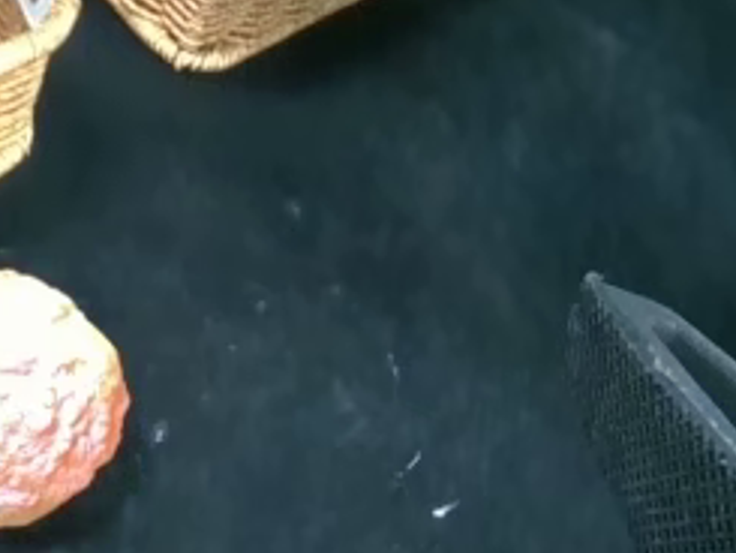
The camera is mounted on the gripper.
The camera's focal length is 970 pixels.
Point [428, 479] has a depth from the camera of 0.35 m.
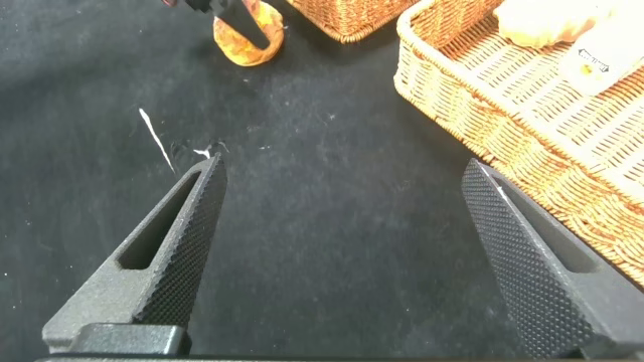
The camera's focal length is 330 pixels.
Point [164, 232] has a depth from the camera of 0.09 m.
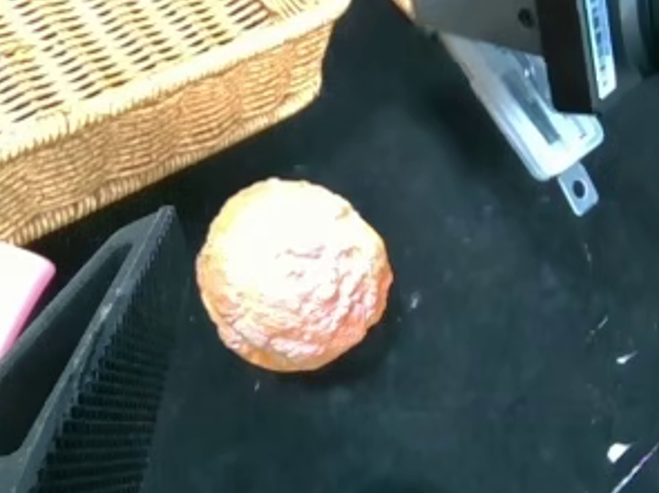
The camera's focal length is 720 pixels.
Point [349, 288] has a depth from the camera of 0.26 m.
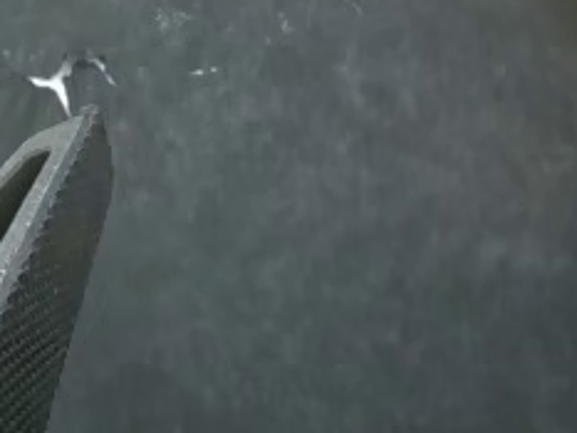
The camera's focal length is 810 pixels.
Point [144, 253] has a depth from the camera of 0.29 m.
